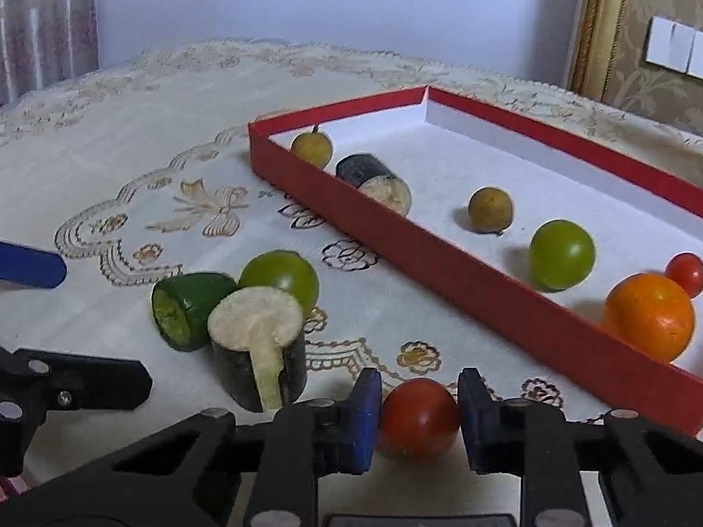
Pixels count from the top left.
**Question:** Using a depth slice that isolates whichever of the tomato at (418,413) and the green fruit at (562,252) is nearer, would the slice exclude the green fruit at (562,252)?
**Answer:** yes

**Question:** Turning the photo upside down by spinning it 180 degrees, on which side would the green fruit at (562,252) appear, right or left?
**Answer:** left

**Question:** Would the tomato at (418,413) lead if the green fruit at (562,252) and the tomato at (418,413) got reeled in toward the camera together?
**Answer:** yes

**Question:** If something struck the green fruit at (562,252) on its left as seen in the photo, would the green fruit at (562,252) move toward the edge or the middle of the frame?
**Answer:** the edge

